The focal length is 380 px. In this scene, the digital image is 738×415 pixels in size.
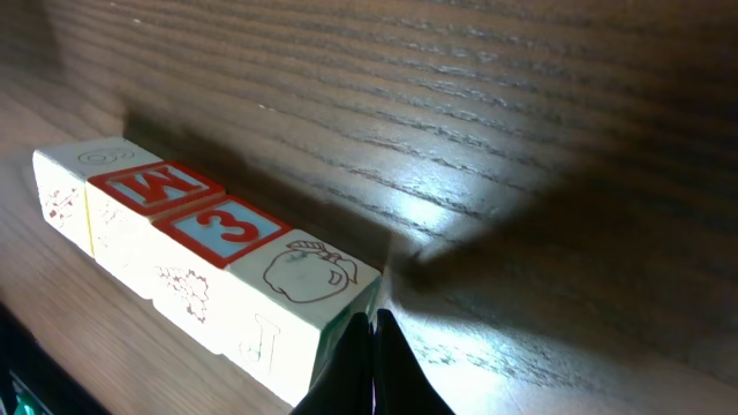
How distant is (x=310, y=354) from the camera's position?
0.281 feet

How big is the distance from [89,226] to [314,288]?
83mm

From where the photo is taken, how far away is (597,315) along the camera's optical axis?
0.078 metres

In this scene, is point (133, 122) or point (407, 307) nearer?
point (407, 307)

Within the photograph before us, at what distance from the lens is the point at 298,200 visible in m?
0.111

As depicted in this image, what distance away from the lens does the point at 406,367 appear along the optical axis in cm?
6.5

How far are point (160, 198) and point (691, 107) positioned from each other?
0.424 ft

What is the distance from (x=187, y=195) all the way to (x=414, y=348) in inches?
3.29

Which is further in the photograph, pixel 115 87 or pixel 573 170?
pixel 115 87

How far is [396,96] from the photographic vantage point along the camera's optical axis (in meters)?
0.087

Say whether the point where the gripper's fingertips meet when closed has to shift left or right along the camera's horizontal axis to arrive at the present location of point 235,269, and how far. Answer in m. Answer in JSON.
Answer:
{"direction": "left", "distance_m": 0.033}

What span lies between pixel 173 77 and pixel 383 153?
8.0 cm

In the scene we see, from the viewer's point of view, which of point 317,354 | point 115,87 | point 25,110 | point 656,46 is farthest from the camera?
point 25,110

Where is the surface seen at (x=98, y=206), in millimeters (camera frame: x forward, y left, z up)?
(114, 82, 0)

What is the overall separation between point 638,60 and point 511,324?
6.0 cm

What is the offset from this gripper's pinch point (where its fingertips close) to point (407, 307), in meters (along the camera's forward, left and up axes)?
(0.008, -0.012, 0.007)

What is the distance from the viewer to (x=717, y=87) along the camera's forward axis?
5.9 cm

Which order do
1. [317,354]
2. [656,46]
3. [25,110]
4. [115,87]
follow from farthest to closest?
[25,110], [115,87], [317,354], [656,46]

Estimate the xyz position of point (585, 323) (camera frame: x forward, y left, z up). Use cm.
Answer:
(8.0, -4.8, -2.5)

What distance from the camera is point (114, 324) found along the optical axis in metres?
0.209

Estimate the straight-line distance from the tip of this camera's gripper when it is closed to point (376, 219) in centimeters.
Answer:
3.2

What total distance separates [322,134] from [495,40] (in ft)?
0.156

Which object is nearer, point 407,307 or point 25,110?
point 407,307

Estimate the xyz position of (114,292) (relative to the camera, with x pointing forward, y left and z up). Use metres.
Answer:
(0.196, 0.133, -0.046)

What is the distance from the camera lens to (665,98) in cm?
6.3

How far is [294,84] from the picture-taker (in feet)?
0.326

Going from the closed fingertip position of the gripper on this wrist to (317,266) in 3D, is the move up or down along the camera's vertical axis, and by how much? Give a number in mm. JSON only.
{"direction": "up", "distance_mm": 18}
